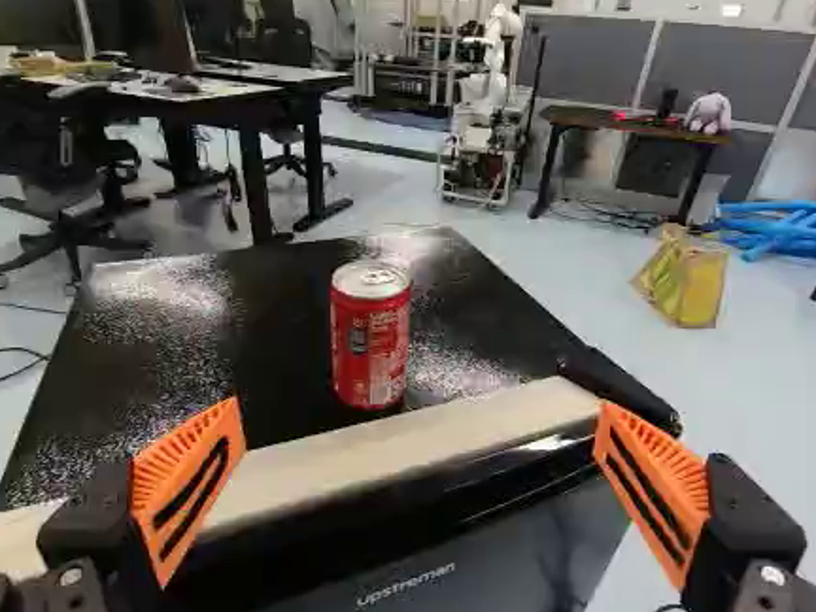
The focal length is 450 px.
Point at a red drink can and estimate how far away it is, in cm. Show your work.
Location: (371, 337)
Edge pixels: (331, 334), (408, 334)
Apparent span = 408 - 331 = 77 px
Real span ~ 5.5 cm
Depth = focal length * real span / apparent span = 450 * 5.5 / 77 = 32.1 cm
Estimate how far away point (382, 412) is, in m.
0.35
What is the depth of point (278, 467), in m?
0.31
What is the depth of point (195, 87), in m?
1.76
